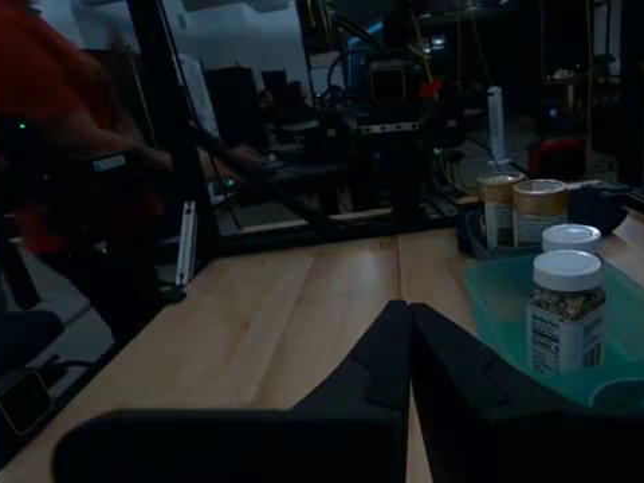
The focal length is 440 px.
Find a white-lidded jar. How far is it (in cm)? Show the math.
Position in the image: (566, 302)
Edges: (566, 250), (566, 372)
Size in the image = 372 - 250 = 122 px
Real size ≈ 8.7 cm
Depth = focal length · real size / size in the image = 440 · 8.7 / 122 = 31.4 cm
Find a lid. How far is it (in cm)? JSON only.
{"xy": [566, 269], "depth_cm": 29.6}
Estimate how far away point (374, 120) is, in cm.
57.5
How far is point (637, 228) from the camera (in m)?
0.627
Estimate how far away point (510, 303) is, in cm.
41.8
